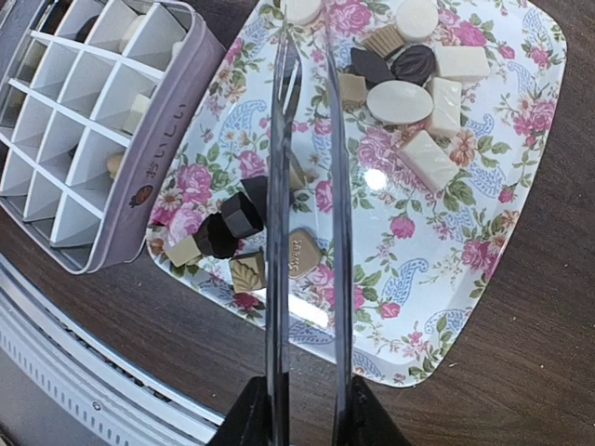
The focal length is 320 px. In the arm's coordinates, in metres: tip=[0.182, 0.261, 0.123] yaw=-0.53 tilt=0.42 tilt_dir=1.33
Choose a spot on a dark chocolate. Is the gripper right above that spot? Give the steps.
Dark chocolate: at (414, 65)
Spot straight below the gripper: (326, 303)
Gap right in the image ≈ 0.057 m
Gap up in the image ≈ 0.146 m
Image right, in the arm's axes = (cos(yaw), sin(yaw)) = (cos(-0.53), sin(-0.53)) = (0.863, -0.506)
Image up, in the arm's axes = (-sin(yaw), cos(yaw)) = (0.506, 0.863)
Move = gap right · image right + gap up · image up = 0.057 · (0.863, -0.506) + 0.146 · (0.506, 0.863) = (0.123, 0.097) m
Target = tip + move = (0.182, 0.261) + (0.123, 0.097) = (0.305, 0.358) m
Distance to move = √(0.123² + 0.097²) = 0.157 m
Lined up (within 0.02 m)? 0.157 ≥ 0.02, so no
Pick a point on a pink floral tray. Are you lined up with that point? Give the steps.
Pink floral tray: at (429, 250)
Spot straight below the gripper: (326, 303)
Gap right in the image ≈ 0.065 m
Gap up in the image ≈ 0.033 m
Image right, in the arm's axes = (cos(yaw), sin(yaw)) = (cos(-0.53), sin(-0.53)) = (0.863, -0.506)
Image up, in the arm's axes = (-sin(yaw), cos(yaw)) = (0.506, 0.863)
Move = gap right · image right + gap up · image up = 0.065 · (0.863, -0.506) + 0.033 · (0.506, 0.863) = (0.073, -0.004) m
Target = tip + move = (0.182, 0.261) + (0.073, -0.004) = (0.255, 0.257) m
Distance to move = √(0.073² + (-0.004)²) = 0.073 m
Lined up (within 0.02 m)? 0.073 ≥ 0.02, so no
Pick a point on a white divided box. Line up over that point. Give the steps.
White divided box: at (72, 90)
Spot straight below the gripper: (326, 303)
Gap right in the image ≈ -0.172 m
Gap up in the image ≈ 0.149 m
Image right, in the arm's axes = (cos(yaw), sin(yaw)) = (cos(-0.53), sin(-0.53)) = (0.863, -0.506)
Image up, in the arm's axes = (-sin(yaw), cos(yaw)) = (0.506, 0.863)
Move = gap right · image right + gap up · image up = -0.172 · (0.863, -0.506) + 0.149 · (0.506, 0.863) = (-0.073, 0.216) m
Target = tip + move = (0.182, 0.261) + (-0.073, 0.216) = (0.109, 0.477) m
Distance to move = √((-0.073)² + 0.216²) = 0.228 m
Lined up before the move (within 0.02 m)? 0.228 ≥ 0.02, so no
